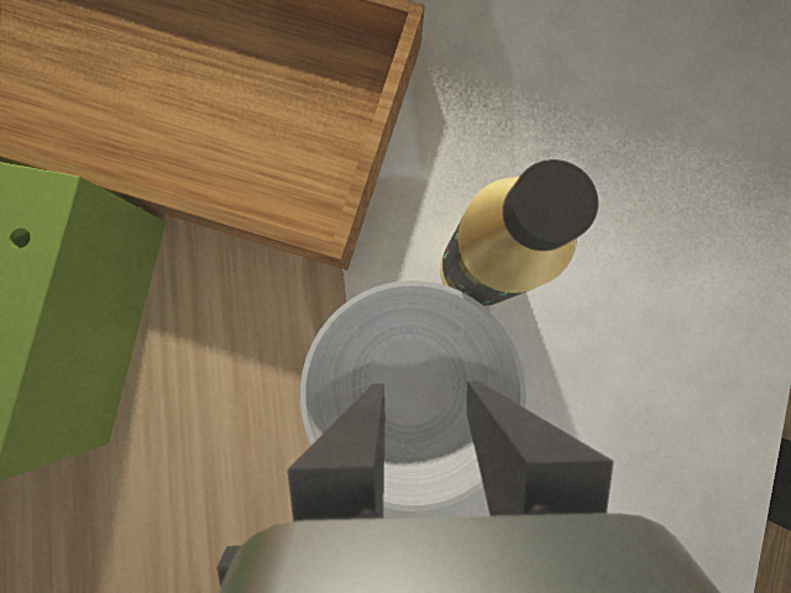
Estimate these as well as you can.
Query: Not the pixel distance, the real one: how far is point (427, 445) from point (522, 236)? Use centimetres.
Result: 14.8 cm
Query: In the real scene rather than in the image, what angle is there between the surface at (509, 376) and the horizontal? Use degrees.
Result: 82°
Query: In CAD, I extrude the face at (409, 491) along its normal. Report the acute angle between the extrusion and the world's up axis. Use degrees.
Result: 79°
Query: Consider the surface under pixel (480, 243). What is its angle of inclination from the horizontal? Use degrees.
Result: 64°
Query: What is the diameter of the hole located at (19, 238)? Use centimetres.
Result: 1.0 cm
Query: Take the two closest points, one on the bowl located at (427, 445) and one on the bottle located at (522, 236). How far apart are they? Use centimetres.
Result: 0.5 cm
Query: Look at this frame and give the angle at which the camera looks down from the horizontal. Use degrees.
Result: 83°
